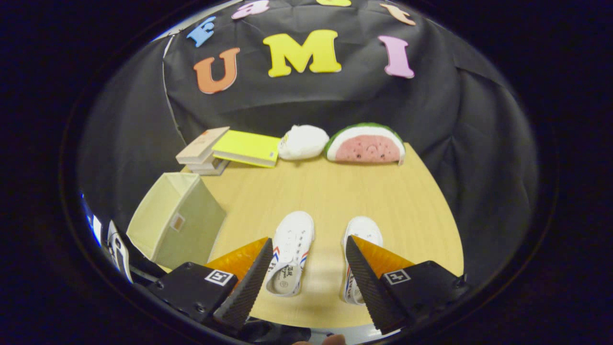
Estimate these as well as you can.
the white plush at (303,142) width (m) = 0.182
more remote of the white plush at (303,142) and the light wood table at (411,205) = white plush
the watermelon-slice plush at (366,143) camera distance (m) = 0.471
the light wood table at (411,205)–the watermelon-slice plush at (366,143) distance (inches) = 10.4
